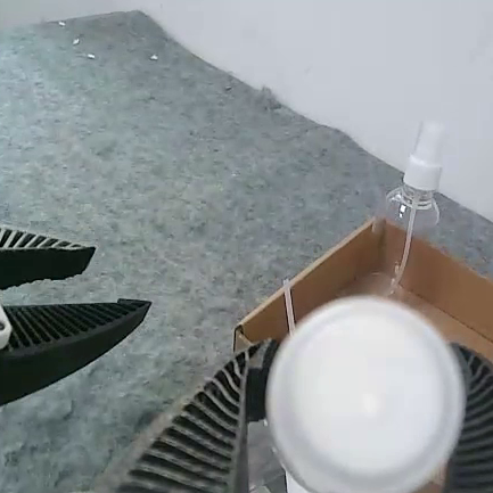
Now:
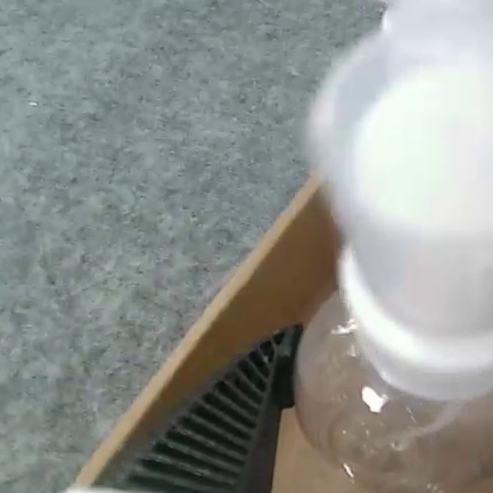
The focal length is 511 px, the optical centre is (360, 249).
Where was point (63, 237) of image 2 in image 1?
[245, 230]
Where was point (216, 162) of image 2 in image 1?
[317, 218]
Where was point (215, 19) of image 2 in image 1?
[321, 160]
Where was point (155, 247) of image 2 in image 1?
[286, 244]
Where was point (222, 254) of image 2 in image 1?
[316, 253]
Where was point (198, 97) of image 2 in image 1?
[311, 191]
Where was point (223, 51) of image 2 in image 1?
[325, 175]
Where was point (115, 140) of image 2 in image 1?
[271, 198]
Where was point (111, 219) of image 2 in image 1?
[267, 229]
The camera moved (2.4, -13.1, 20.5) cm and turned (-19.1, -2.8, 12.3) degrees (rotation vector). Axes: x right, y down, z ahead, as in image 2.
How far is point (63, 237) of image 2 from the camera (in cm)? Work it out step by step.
Match in image 1: (245, 230)
Lens distortion: small
Without the rotation = (245, 230) rotated by (19.1, 2.8, -12.3) degrees = (244, 78)
Shift in x = 244 - 63 = 181 px
Pixels from centre = 244 - 360 = -116 px
Depth = (focal length * move right - pixels from centre * move ahead) / shift = (511 * 2.4 - (-116) * 20.5) / 181 = (1226.4 - (-2378)) / 181 = 3604.4 / 181 = 19.9 cm
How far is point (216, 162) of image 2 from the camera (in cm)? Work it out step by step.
Match in image 1: (317, 218)
Lens distortion: small
Without the rotation = (317, 218) rotated by (19.1, 2.8, -12.3) degrees = (314, 47)
Shift in y = 47 - 162 = -115 px
Pixels from centre = 47 - 249 = -202 px
Depth = (focal length * move down - pixels from centre * move ahead) / shift = (511 * (-13.1) - (-202) * 20.5) / (-115) = (-6694.1 - (-4141)) / (-115) = -2553.1 / (-115) = 22.2 cm
